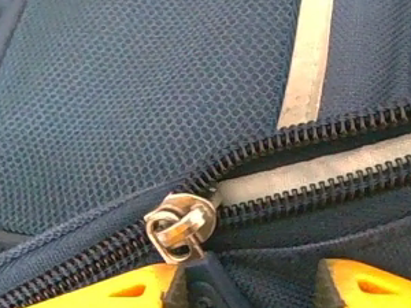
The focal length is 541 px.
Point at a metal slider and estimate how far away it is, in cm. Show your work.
Location: (181, 226)
Edge pixels: (158, 249), (210, 201)
Size in pixels = √((210 - 158)² + (249 - 201)²) = 71 px
Real size ≈ 1.2 cm
Distance from the camera = focal length · real size / size in pixels = 541 · 1.2 / 71 = 9.1 cm
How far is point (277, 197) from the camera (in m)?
0.09
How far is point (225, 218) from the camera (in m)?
0.10
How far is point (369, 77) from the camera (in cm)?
11.5
